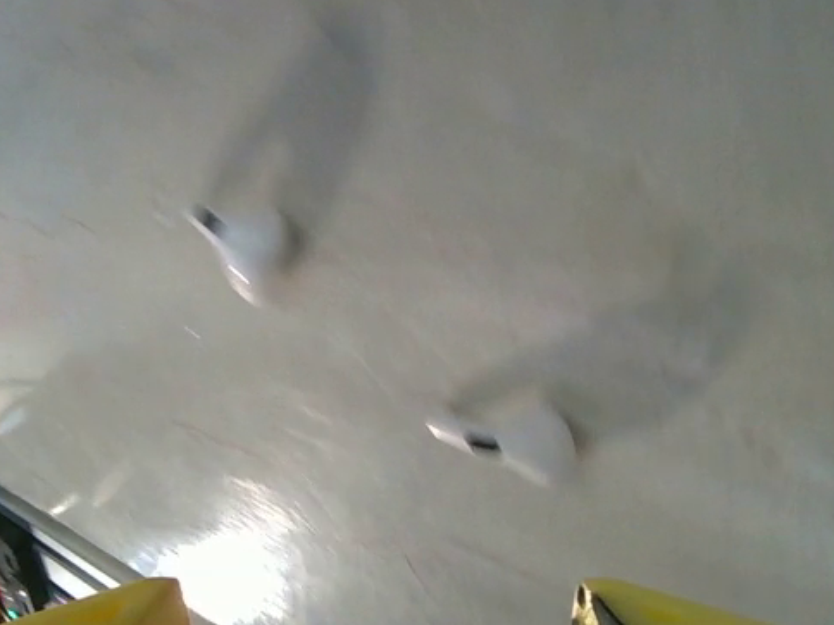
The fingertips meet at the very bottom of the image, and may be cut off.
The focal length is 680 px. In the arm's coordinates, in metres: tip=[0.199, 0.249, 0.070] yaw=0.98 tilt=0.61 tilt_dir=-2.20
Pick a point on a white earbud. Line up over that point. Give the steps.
White earbud: at (257, 245)
Where the gripper would land: (543, 433)
Offset right in the image: about -0.064 m
Offset up in the image: about 0.032 m
Image right, in the arm's axes = (cos(yaw), sin(yaw)) = (cos(0.98), sin(0.98)) = (0.557, 0.830)
Image up, in the arm's axes = (-sin(yaw), cos(yaw)) = (-0.830, 0.557)
Move = offset right * image right + offset up * image up = -0.064 * (0.557, 0.830) + 0.032 * (-0.830, 0.557) = (-0.062, -0.035) m
Target = tip + move = (0.199, 0.249) + (-0.062, -0.035) = (0.137, 0.214) m
Length of the move = sqrt((-0.062)^2 + (-0.035)^2) = 0.071 m
Already lined up (within 0.02 m)? 0.071 >= 0.02, so no
